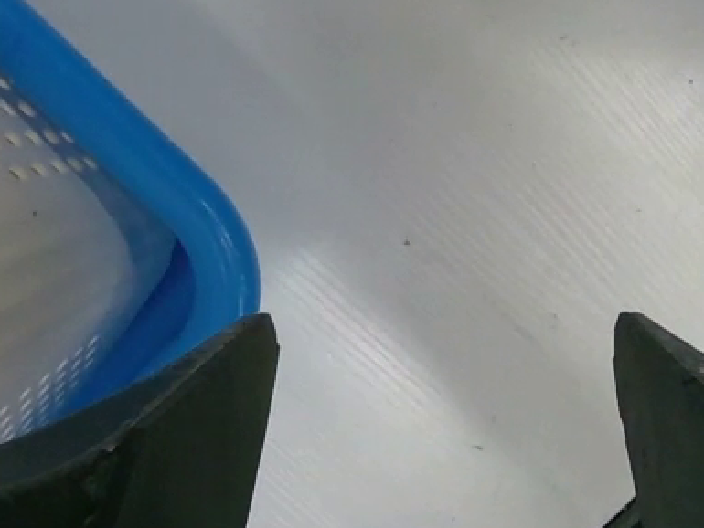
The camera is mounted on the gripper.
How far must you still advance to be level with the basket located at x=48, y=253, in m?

0.032 meters

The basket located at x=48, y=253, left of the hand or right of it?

Left

